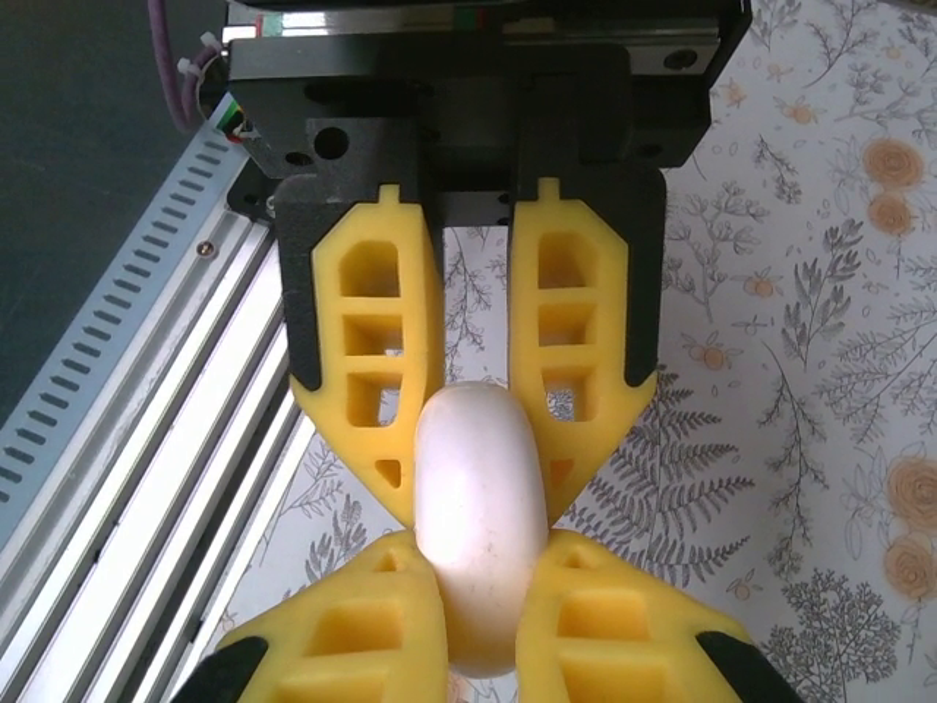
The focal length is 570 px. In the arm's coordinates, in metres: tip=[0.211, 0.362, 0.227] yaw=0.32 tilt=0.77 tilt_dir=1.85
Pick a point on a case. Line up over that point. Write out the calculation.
Case: at (480, 484)
Where the gripper would land: (480, 569)
Gap right in the image ≈ 0.000 m
Gap up in the image ≈ 0.012 m
Image right, in the arm's axes = (cos(yaw), sin(yaw)) = (cos(0.32), sin(0.32)) = (0.949, 0.315)
Image up, in the arm's axes = (-sin(yaw), cos(yaw)) = (-0.315, 0.949)
Move = gap right · image right + gap up · image up = 0.000 · (0.949, 0.315) + 0.012 · (-0.315, 0.949) = (-0.004, 0.011) m
Goal = tip + move = (0.211, 0.362) + (-0.004, 0.011) = (0.207, 0.373) m
Length of the move = √((-0.004)² + 0.011²) = 0.012 m
Lined up before moving (within 0.02 m)? 0.012 < 0.02, so yes
